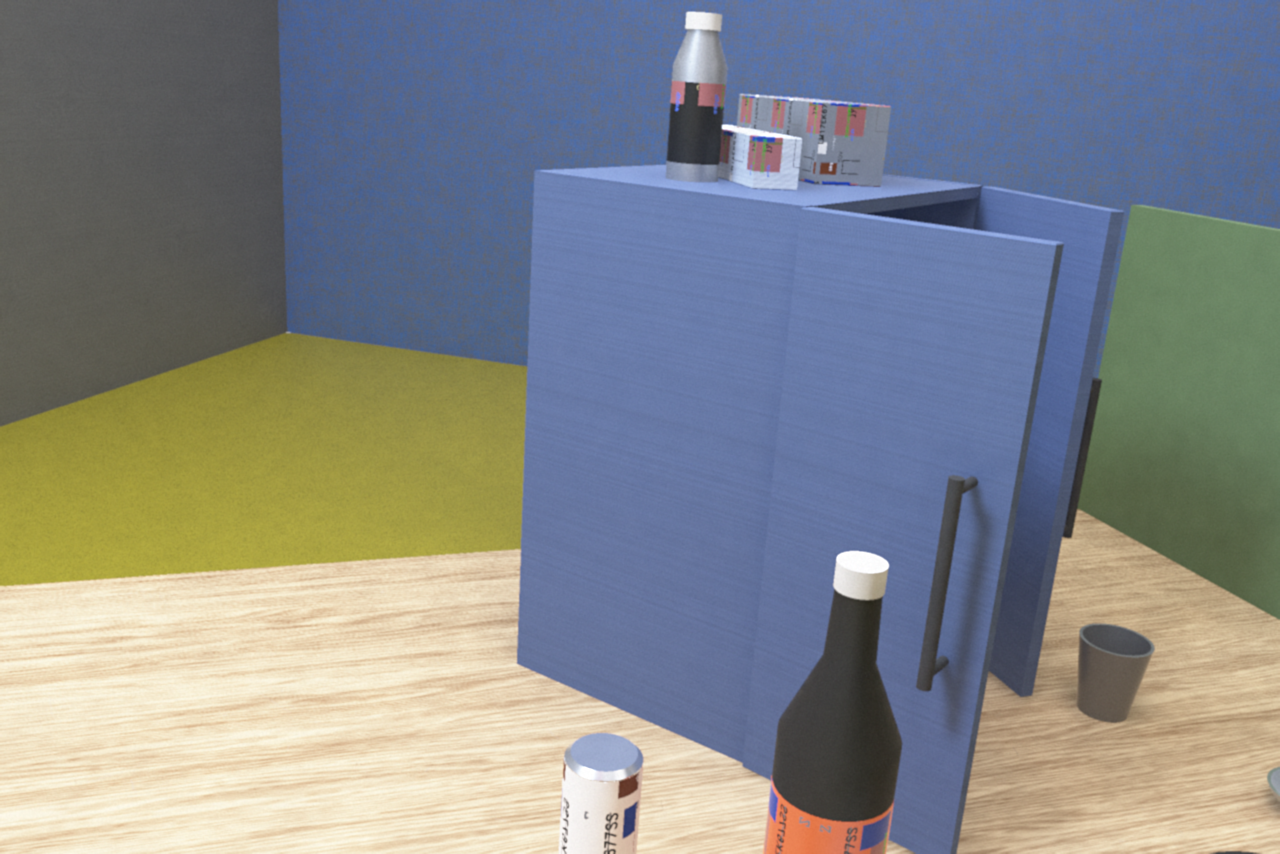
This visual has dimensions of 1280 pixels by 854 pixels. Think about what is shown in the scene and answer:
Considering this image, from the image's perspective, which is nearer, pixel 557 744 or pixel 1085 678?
pixel 557 744

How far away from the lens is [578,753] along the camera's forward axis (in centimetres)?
74.7

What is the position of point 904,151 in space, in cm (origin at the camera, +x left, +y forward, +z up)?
(-92.9, 397.0, 96.8)

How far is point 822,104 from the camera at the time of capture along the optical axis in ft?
3.317

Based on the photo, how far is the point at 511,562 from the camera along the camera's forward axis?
134.7 cm

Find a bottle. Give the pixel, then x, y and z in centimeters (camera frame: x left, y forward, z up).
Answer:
(839,733), at (-11.7, 66.2, -18.0)

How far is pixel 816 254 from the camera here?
2.725 ft

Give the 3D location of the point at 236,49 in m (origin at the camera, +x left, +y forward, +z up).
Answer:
(1.539, 4.309, 1.440)

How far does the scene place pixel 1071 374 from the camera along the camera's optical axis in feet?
3.377

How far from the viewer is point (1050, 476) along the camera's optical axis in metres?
1.062

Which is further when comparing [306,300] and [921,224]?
[306,300]

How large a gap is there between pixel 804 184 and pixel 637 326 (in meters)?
0.217

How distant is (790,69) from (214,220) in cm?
224.1

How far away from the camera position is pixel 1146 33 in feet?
11.996

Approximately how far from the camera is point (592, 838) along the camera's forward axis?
0.740 meters

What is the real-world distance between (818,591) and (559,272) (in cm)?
35.1

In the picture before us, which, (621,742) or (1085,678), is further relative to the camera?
(1085,678)

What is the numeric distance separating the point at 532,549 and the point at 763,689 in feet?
0.869
